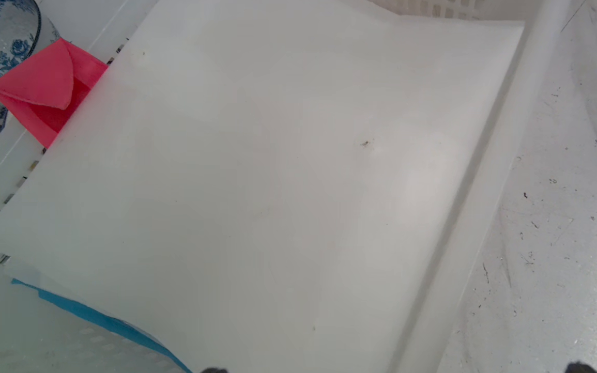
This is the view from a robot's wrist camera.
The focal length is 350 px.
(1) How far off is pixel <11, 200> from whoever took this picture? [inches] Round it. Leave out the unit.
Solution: 9
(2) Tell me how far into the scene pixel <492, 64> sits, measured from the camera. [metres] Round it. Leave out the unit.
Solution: 0.17
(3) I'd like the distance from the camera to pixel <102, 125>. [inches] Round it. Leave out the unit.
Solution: 9
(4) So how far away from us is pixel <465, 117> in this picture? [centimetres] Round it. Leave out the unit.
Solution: 16
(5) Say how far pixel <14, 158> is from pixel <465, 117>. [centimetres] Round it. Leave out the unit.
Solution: 25
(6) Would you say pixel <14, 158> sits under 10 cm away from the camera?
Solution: no
